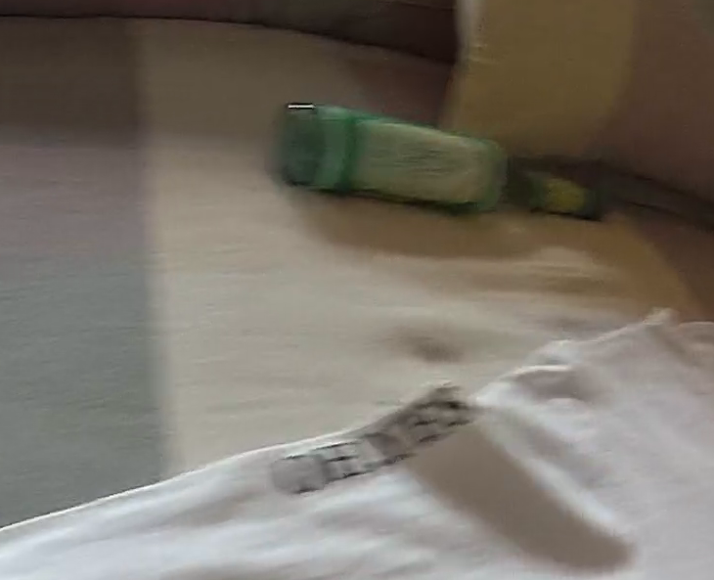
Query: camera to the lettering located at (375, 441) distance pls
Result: I'd say 26.4 centimetres.
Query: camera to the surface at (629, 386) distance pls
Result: I'd say 34.9 centimetres.
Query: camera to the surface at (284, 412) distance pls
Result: I'd say 26.3 centimetres.
